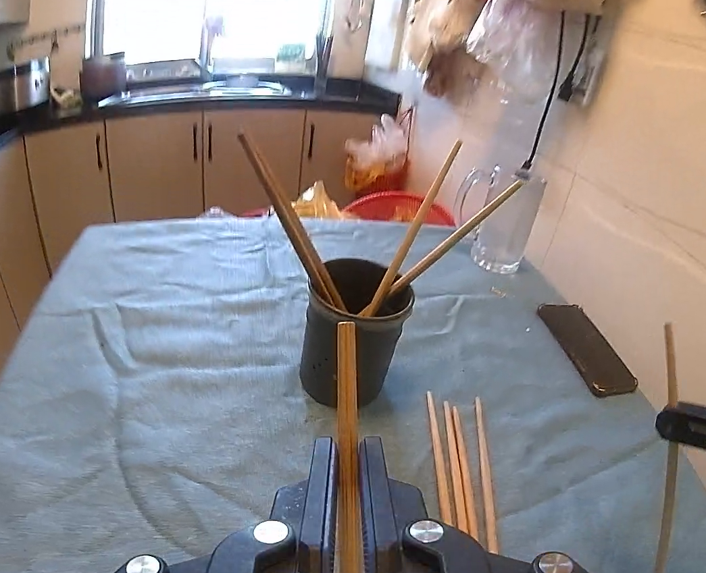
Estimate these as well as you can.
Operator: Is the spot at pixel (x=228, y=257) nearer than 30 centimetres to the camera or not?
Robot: No
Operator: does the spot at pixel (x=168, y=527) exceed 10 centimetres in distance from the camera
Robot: Yes
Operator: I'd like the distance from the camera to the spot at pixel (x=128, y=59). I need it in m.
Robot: 1.598 metres
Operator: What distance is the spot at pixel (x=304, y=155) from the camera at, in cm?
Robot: 149.3 centimetres
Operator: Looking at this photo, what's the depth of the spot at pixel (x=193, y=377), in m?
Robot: 0.340 metres
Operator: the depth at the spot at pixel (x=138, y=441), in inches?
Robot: 10.8 inches
